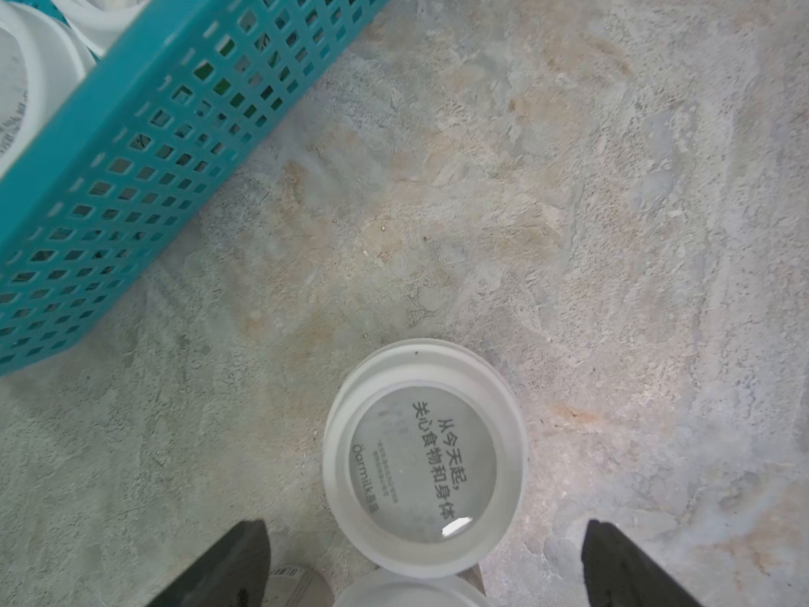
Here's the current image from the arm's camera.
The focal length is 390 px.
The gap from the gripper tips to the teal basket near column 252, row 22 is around 16 centimeters.
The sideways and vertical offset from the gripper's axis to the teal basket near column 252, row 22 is 6 centimeters left and 11 centimeters up.
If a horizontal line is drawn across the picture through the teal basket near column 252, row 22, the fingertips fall below it.
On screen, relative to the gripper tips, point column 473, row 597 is lower.
